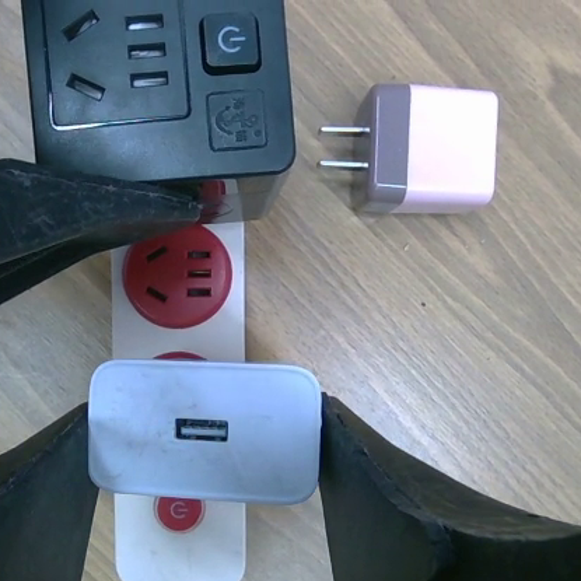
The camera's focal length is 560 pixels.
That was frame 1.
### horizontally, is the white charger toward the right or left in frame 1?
left

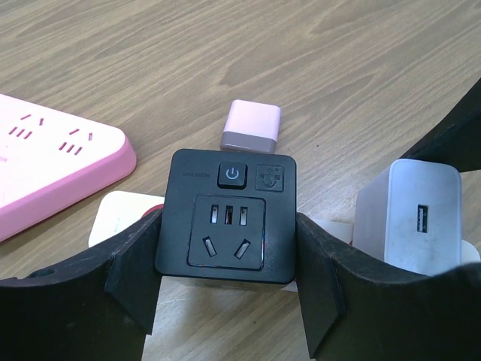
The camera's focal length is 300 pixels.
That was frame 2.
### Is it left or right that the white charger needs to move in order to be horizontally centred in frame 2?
left

